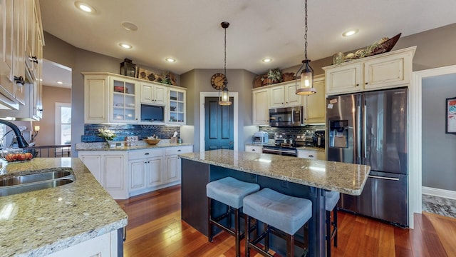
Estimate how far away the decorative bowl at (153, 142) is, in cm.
384.8
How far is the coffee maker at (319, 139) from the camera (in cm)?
369.3
